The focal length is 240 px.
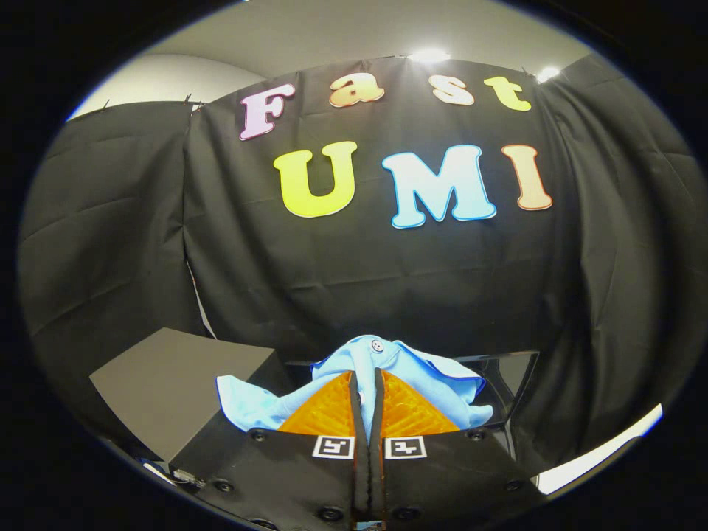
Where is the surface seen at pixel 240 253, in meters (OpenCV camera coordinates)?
(-0.467, -0.061, 0.914)

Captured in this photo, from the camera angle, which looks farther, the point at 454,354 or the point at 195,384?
the point at 454,354

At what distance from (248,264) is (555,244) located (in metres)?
1.231

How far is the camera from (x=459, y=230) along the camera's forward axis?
2.452 feet

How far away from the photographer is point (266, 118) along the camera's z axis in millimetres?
829

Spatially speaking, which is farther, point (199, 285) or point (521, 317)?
point (199, 285)

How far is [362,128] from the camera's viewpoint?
785 mm

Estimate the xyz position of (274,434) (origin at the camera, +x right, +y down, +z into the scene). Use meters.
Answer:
(-0.030, 0.067, 0.061)

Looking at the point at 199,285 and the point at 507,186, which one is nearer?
the point at 507,186

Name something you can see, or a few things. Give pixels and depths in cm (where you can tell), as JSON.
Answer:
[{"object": "grey box", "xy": [174, 383]}, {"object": "shirt", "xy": [366, 361]}, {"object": "cloth wall", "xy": [366, 273], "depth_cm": 84.8}, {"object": "garment", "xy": [403, 368]}]

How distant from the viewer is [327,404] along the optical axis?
93 mm

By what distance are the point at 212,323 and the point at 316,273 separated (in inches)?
23.25

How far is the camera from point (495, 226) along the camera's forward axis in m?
0.719

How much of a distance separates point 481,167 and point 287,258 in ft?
2.662

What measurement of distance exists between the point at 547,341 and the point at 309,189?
123.7 centimetres

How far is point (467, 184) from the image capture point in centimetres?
71.0

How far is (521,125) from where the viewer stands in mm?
644

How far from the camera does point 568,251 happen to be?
64.6 centimetres
